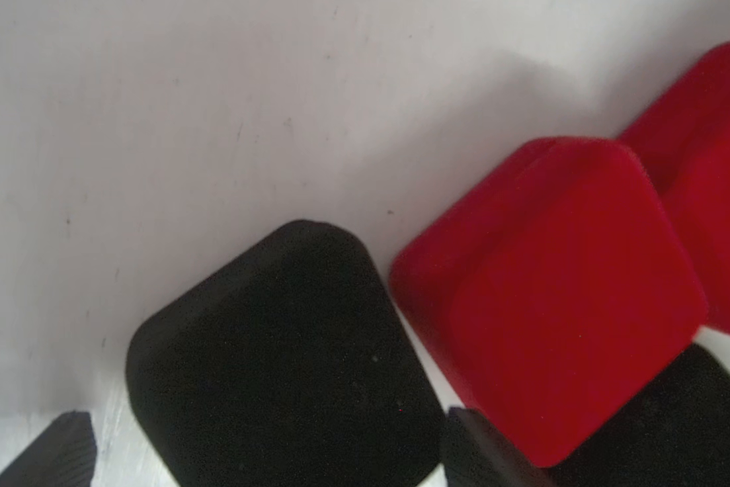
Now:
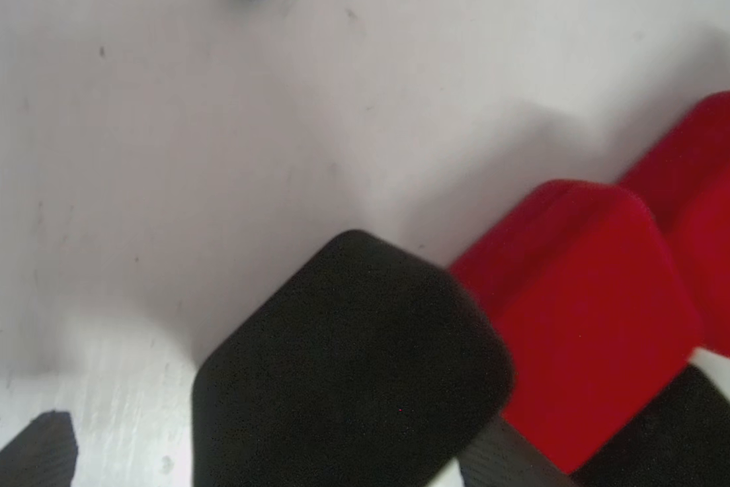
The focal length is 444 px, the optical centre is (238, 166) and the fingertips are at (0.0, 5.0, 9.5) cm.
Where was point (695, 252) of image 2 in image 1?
[702, 216]
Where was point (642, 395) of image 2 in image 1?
[637, 378]
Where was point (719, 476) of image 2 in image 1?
out of view
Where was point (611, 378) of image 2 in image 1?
[600, 358]
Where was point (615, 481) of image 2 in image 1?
[606, 476]
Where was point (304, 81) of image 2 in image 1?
[253, 25]
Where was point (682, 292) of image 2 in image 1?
[684, 261]
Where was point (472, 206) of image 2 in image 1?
[446, 167]
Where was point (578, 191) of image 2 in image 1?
[562, 147]
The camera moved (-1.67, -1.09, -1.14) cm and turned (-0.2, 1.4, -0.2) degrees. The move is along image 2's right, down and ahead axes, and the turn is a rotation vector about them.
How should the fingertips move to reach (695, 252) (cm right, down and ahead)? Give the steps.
In image 1: (702, 216)
Lens distortion: small
With the camera's turn undone = (702, 216) rotated by (0.2, -1.4, 0.2) degrees = (680, 215)
Disparity in y = 215 - 252 = -37 px
Pixels from centre = 215 - 166 = 49 px
Depth = (focal length * move down - pixels from centre * move ahead) / disparity = (444 * (-1.09) - 49 * (-1.14)) / (-37) = (-483.96 - (-55.86)) / (-37) = -428.1 / (-37) = 11.6 cm
Right of the camera ~ 12.0 cm
Down from the camera ~ 2.1 cm
Offset = (right, down, depth) - fingertips = (12.0, 2.1, 11.6) - (0.0, 5.0, 9.5) = (12.0, -2.9, 2.1) cm
Between the fingers? no
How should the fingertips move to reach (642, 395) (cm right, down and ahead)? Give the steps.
In image 1: (637, 378)
Lens distortion: small
With the camera's turn undone = (637, 378) rotated by (0.2, -1.4, 0.2) degrees = (616, 373)
Disparity in x = 616 - 642 = -26 px
Pixels from centre = 616 - 238 = 378 px
Depth = (focal length * move right - pixels from centre * move ahead) / disparity = (444 * (-1.67) - 378 * (-1.14)) / (-26) = (-741.48 - (-430.92)) / (-26) = -310.56 / (-26) = 11.9 cm
Right of the camera ~ 10.8 cm
Down from the camera ~ 5.7 cm
Offset = (right, down, depth) - fingertips = (10.8, 5.7, 11.9) - (0.0, 5.0, 9.5) = (10.8, 0.7, 2.4) cm
Between the fingers? no
